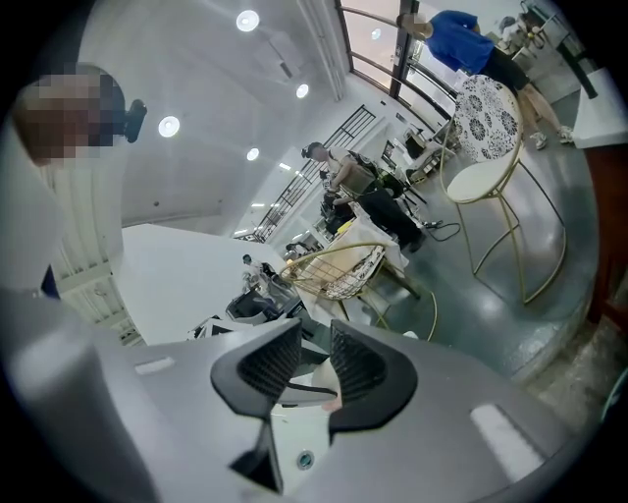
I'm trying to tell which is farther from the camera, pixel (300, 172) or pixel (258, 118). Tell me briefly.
Of pixel (300, 172) and pixel (258, 118), the one with the larger depth is pixel (300, 172).
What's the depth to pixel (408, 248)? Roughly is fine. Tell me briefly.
In this image, the depth of pixel (408, 248) is roughly 1.6 m.
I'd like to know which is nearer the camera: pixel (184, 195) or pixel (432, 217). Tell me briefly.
Pixel (184, 195) and pixel (432, 217) differ in depth, and the closer of them is pixel (432, 217).
